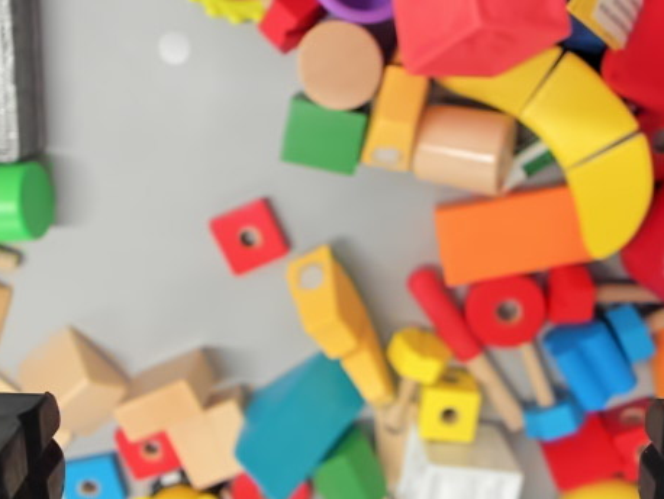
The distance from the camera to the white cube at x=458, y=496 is 41.3 cm.
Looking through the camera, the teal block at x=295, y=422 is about 42.5 cm away.
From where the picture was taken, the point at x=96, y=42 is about 40.4 cm away.
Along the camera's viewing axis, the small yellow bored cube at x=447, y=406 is 42.6 cm out.
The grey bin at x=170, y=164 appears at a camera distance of 42.2 cm.
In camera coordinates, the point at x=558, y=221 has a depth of 40.0 cm.
